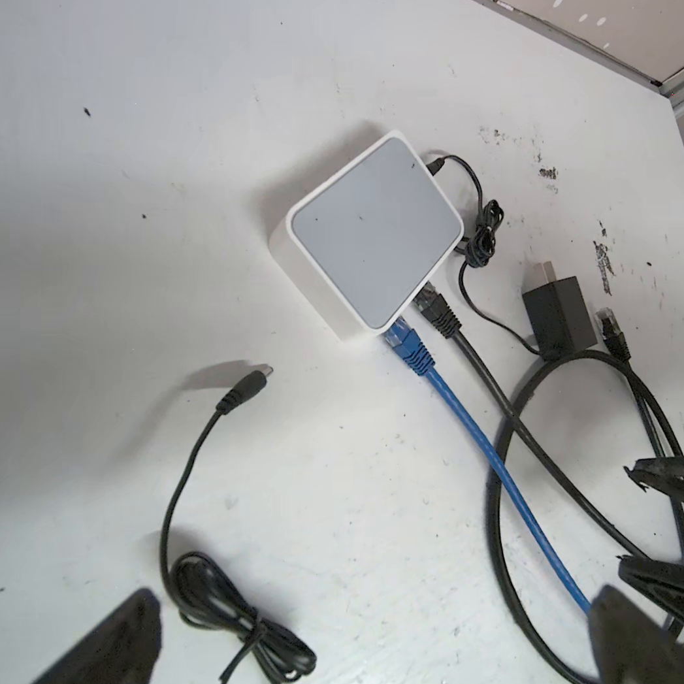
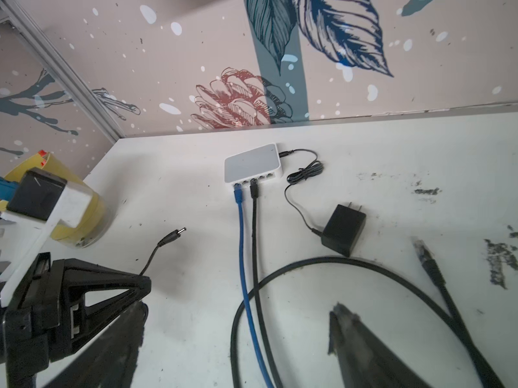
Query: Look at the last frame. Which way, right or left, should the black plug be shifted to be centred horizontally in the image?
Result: left
